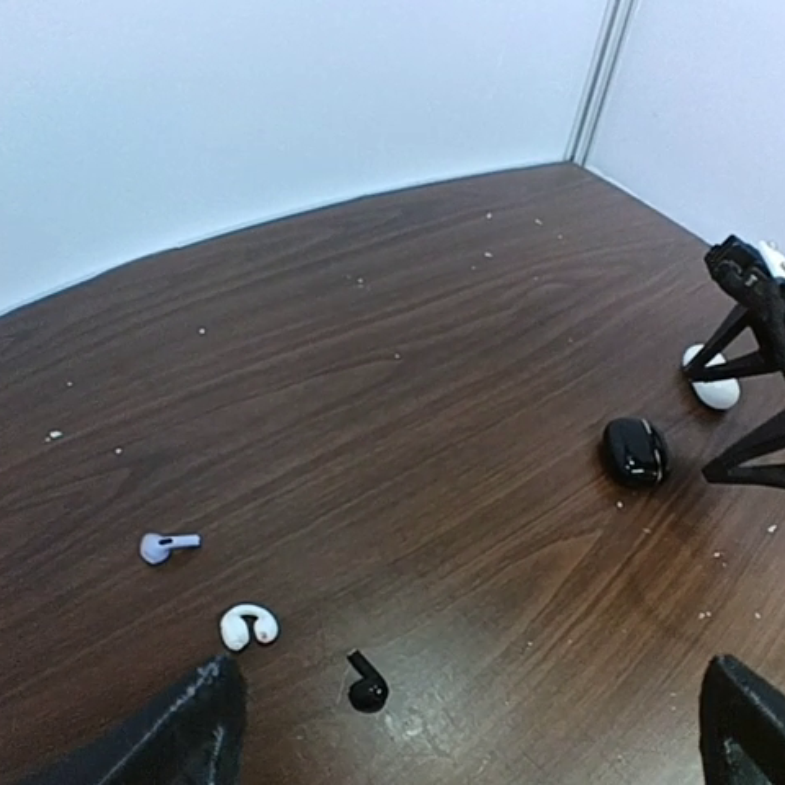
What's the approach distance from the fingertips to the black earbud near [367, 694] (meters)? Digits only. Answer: 0.095
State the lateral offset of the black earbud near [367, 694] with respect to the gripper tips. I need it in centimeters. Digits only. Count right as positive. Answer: -4.9
